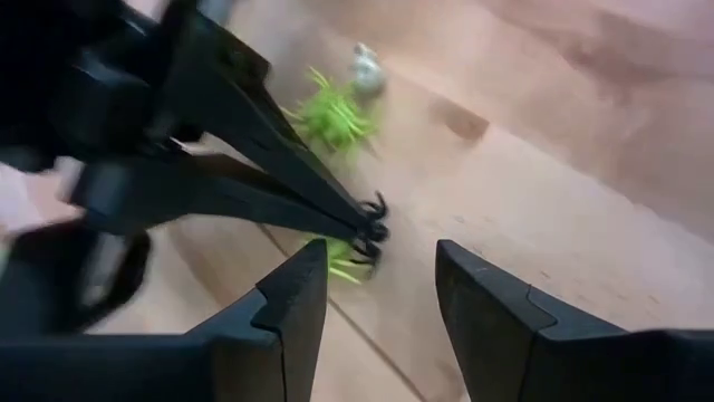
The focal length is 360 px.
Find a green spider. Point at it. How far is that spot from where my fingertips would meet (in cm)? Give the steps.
Where the fingertips would meet: at (390, 259), depth ≈ 10.9 cm
Green spider: at (330, 122), depth ≈ 14.5 cm
Ahead = object depth - fingertip depth = 14.5 - 10.9 = 3.6 cm
Right of the fingertips ≈ -2.0 cm
Down from the fingertips ≈ -4.8 cm
Total distance = √(ahead² + right² + down²) = √(3.6² + (-2.0)² + (-4.8)²) = 6.3 cm
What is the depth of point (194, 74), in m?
0.106
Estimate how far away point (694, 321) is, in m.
0.088
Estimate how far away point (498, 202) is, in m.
0.114
